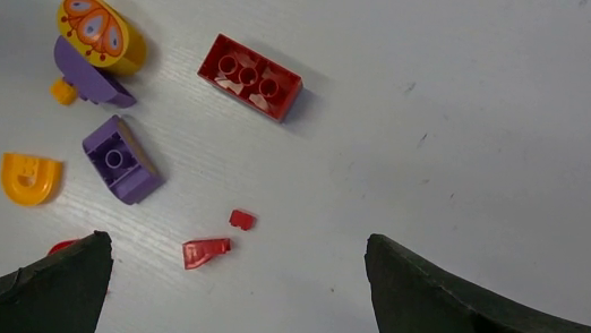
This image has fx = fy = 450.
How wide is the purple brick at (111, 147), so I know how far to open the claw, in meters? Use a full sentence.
The purple brick at (111, 147) is approximately 0.036 m in width.
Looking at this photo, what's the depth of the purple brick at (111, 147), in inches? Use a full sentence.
The camera is separated from the purple brick at (111, 147) by 13.0 in.
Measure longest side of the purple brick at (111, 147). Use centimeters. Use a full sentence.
The real-world length of the purple brick at (111, 147) comes to approximately 6.0 cm.
